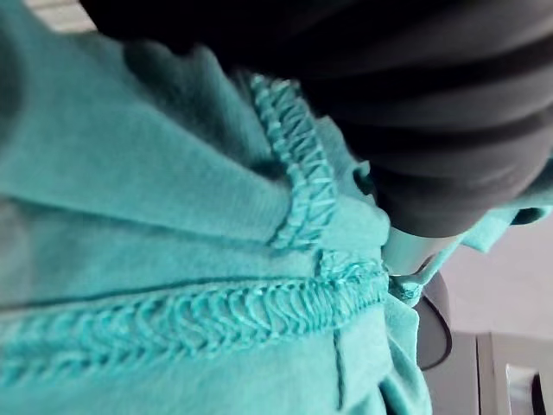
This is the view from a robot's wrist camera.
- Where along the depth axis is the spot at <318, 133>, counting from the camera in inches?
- 2.5 inches.
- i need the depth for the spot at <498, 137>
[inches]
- 3.0 inches.
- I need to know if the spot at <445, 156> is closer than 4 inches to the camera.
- Yes.
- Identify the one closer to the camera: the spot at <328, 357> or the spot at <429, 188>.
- The spot at <328, 357>.
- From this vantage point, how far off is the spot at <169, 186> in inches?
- 1.7 inches.
